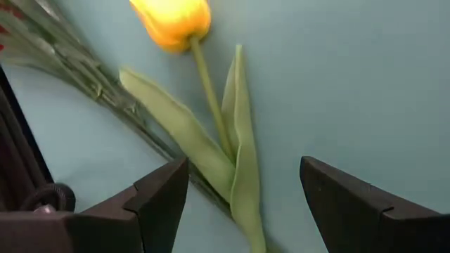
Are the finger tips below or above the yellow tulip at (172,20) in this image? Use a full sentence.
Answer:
The finger tips appear below the yellow tulip at (172,20) in the image.
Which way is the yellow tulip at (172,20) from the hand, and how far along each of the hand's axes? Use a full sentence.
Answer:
Seen from the gripper's frame, the fingertips reach the yellow tulip at (172,20) by moving 1 inch to the left, 3 inches up and 1 inch forward.
